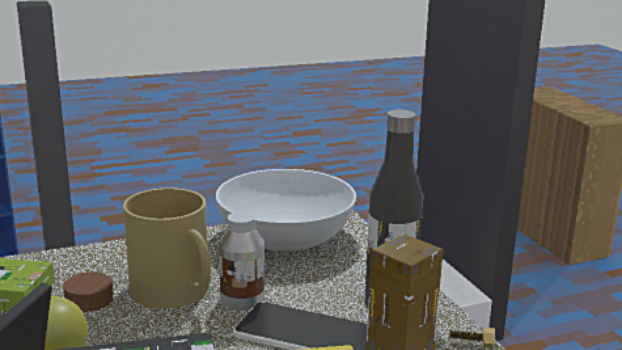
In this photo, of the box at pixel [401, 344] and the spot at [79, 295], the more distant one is the spot at [79, 295].
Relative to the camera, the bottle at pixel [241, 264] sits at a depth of 941 mm.
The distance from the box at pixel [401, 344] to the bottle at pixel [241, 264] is 302 mm.
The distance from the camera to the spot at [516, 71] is 2292 mm.
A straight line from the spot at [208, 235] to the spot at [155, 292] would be 198 mm long.
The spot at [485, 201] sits 2517 mm from the camera.
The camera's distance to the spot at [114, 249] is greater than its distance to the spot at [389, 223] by 188 mm.
